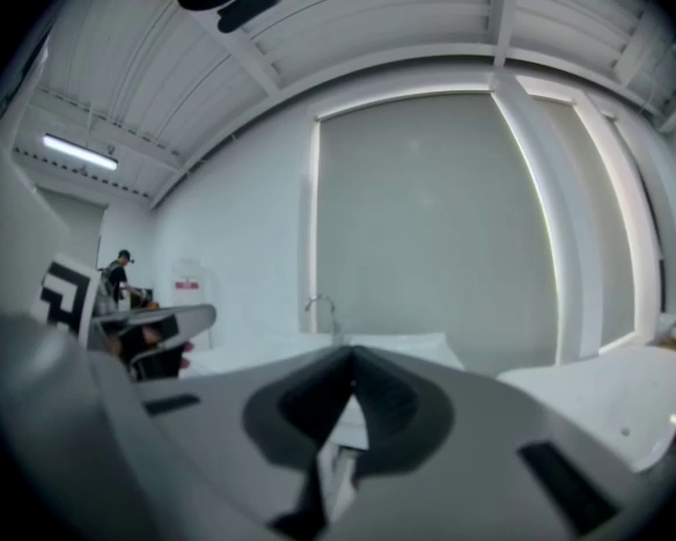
Estimate the distance from the camera to the surface at (338, 261). (in centimetres)
Answer: 110.0
Measure the straight-line distance from the surface at (274, 131) to the surface at (233, 290). (in centimetres)
Answer: 141.5
Would you say the surface at (348, 154) is behind the surface at (206, 248), depth-wise, from the camera's view?
Answer: No
How much distance separates the camera from the surface at (461, 202)? (in centimetres)
Answer: 82.4
How far is the surface at (233, 290) from me, looking through this camera? (in centimetres)
Answer: 124.2
